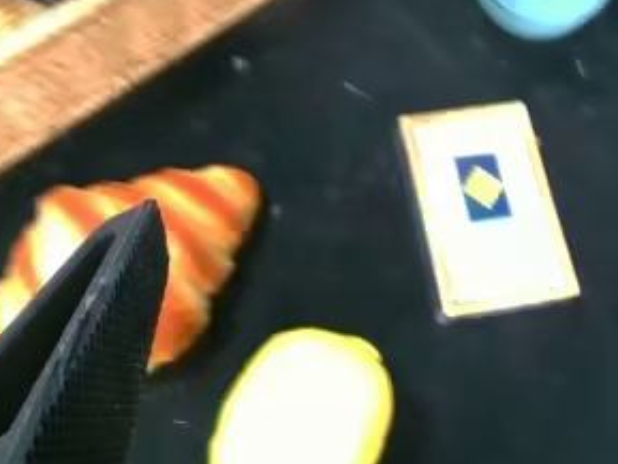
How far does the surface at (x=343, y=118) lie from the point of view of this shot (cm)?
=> 34.4
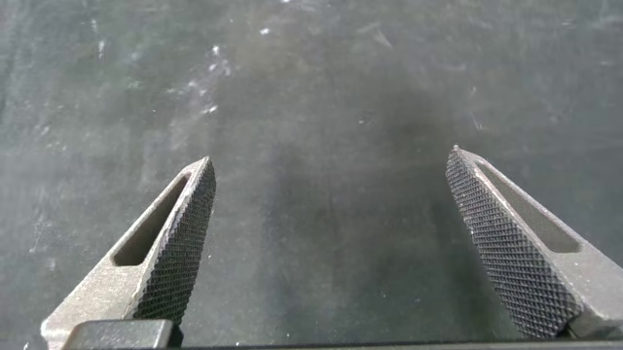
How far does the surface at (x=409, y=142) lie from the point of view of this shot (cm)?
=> 20.3
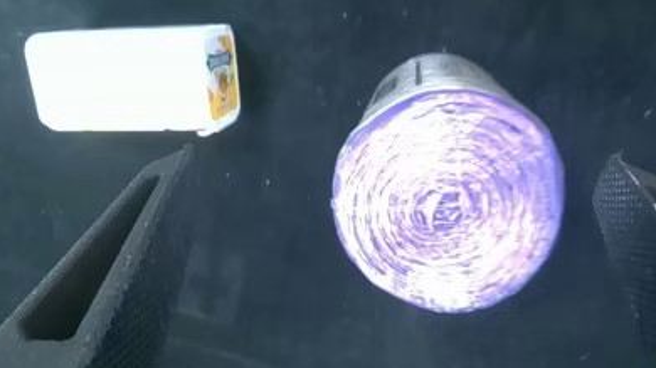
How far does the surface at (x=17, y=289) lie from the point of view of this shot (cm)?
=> 33.0
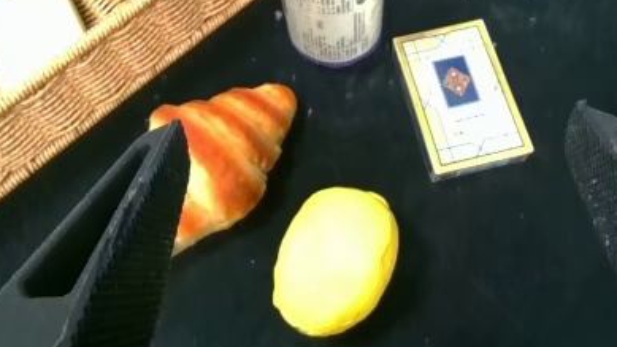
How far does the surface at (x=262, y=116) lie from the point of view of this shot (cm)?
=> 30.9
